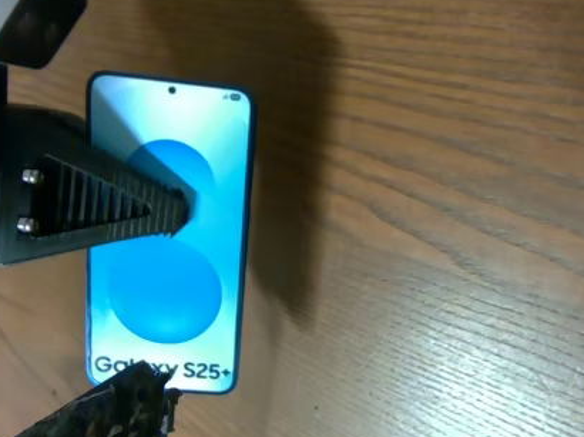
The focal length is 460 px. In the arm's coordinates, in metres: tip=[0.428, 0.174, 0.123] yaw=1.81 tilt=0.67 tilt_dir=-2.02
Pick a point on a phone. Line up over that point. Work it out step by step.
Phone: pixel (170, 124)
Spot straight below the gripper: (517, 294)
Gap right in the picture ≈ -0.135 m
Gap up in the picture ≈ 0.076 m
Picture right, in the arm's axes = (cos(yaw), sin(yaw)) = (cos(1.81), sin(1.81)) = (-0.237, 0.972)
Picture up, in the arm's axes = (-sin(yaw), cos(yaw)) = (-0.972, -0.237)
Move = gap right * picture right + gap up * picture up = -0.135 * (-0.237, 0.972) + 0.076 * (-0.972, -0.237) = (-0.042, -0.149) m
Goal = tip + move = (0.428, 0.174) + (-0.042, -0.149) = (0.386, 0.025) m
Length of the move = sqrt((-0.042)^2 + (-0.149)^2) = 0.155 m
Lined up to begin with (within 0.02 m)? 0.155 >= 0.02, so no
